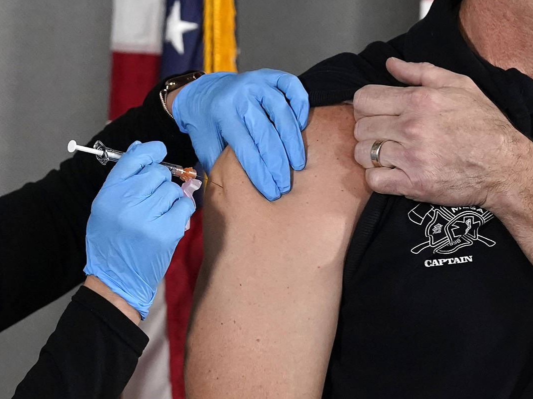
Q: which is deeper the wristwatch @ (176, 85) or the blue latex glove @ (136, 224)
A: the wristwatch
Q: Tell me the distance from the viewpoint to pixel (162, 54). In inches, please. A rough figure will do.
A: 44in
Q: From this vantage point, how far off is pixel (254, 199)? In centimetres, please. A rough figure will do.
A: 78cm
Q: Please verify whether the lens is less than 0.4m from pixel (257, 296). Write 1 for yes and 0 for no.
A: 0
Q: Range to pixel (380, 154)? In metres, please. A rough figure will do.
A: 0.75m
